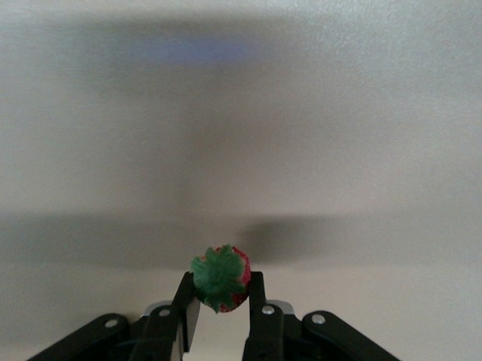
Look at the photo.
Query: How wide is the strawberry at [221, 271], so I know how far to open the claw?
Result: Maybe 3 cm.
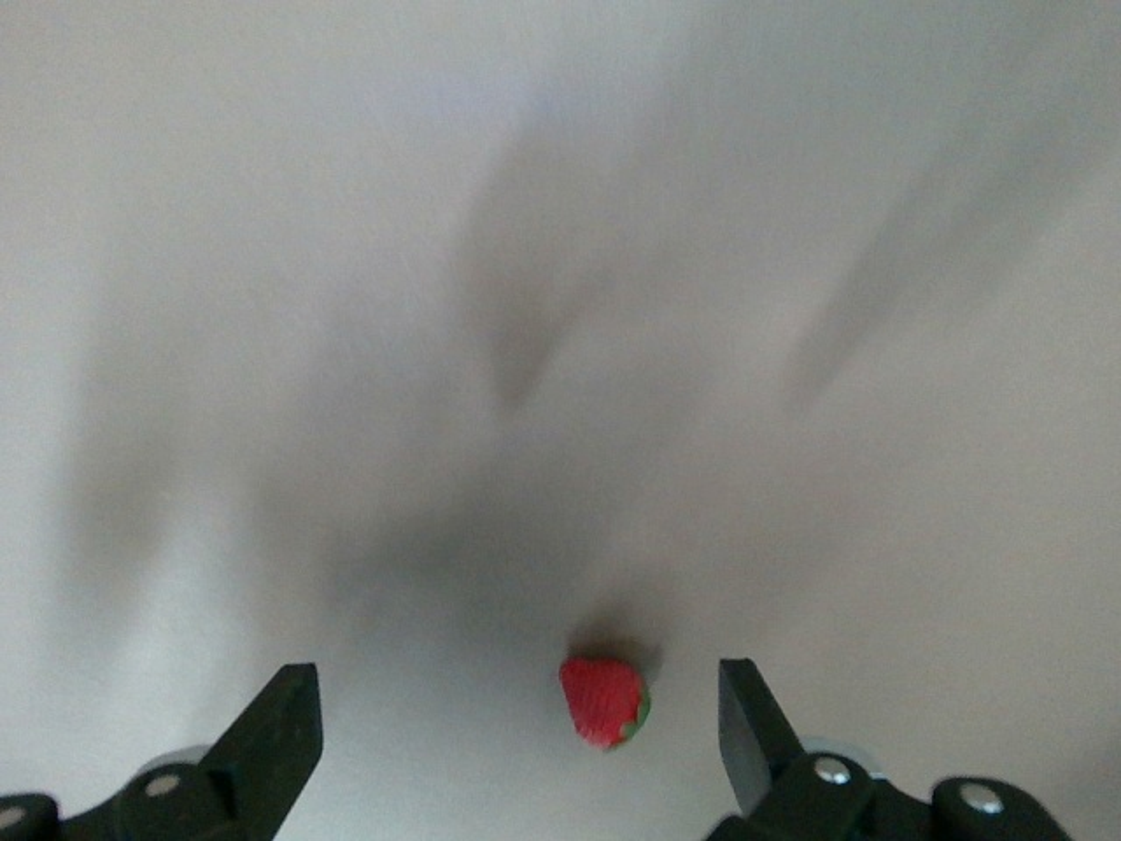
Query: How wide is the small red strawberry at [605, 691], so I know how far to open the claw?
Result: Maybe 3 cm.
